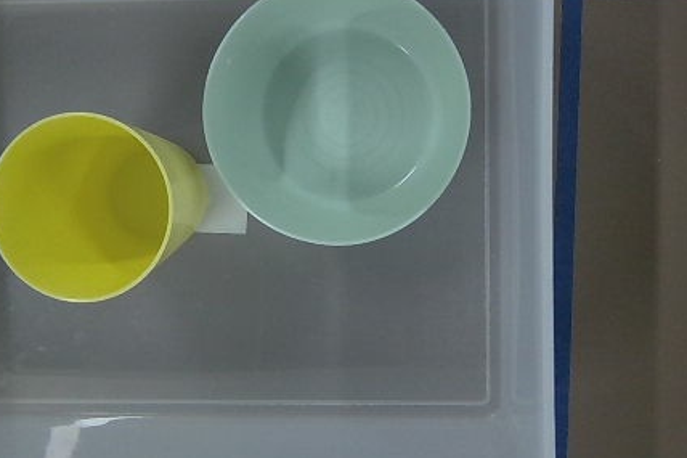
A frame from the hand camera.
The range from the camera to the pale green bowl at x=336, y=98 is 374 mm.
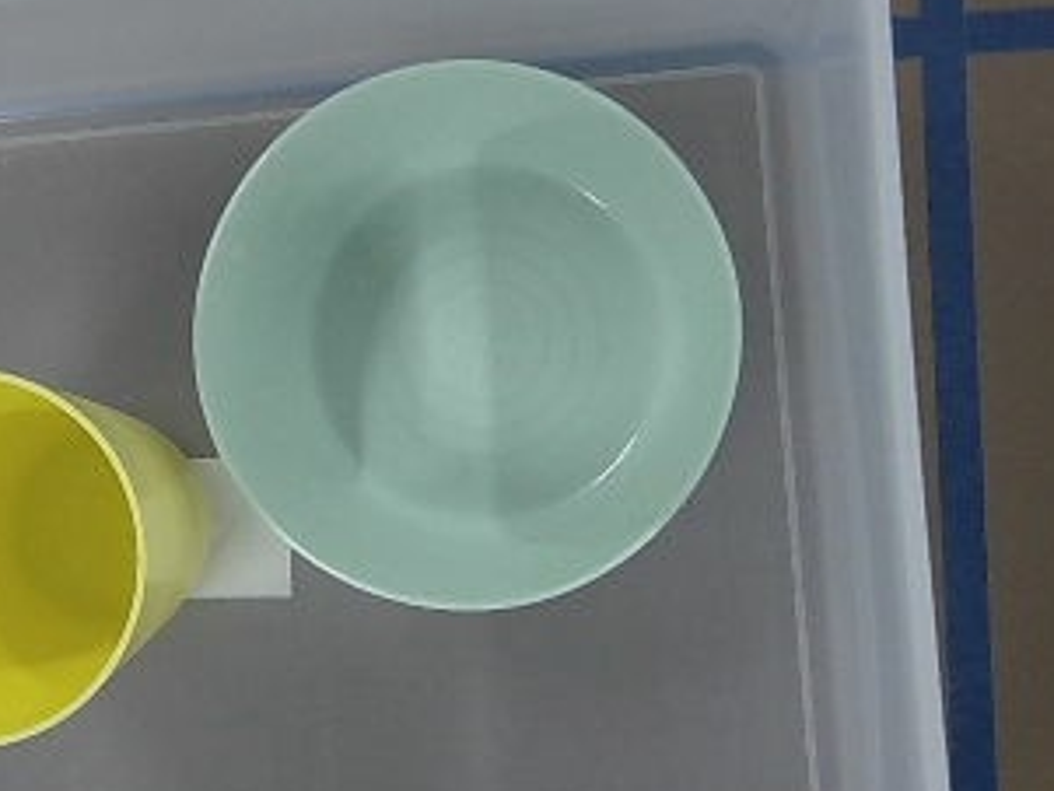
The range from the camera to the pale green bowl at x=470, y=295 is 396 mm.
